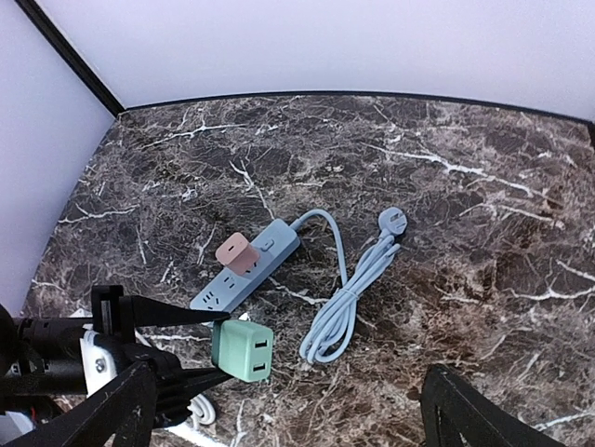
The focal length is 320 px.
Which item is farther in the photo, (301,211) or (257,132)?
(257,132)

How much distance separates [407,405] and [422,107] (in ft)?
1.497

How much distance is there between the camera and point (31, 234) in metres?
0.624

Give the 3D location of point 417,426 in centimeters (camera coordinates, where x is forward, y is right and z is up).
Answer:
(29.0, 14.5, -22.7)

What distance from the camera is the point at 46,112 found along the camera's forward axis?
0.614 m

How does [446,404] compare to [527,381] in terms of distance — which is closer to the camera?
[446,404]

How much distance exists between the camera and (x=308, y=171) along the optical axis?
0.492 metres

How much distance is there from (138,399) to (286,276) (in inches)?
13.57

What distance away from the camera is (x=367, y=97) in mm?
532

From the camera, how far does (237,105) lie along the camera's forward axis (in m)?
0.622

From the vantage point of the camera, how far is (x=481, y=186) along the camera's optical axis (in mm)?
397

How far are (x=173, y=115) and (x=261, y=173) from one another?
32.4 centimetres

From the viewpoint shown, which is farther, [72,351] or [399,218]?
[399,218]

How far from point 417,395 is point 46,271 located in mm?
758

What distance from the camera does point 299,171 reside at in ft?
1.627

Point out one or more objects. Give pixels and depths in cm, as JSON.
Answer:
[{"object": "blue-grey power strip", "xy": [246, 270], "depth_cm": 41.1}]

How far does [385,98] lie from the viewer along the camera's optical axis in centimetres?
52.1

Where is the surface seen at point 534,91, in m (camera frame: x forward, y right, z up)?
(0.414, 0.434, 0.235)
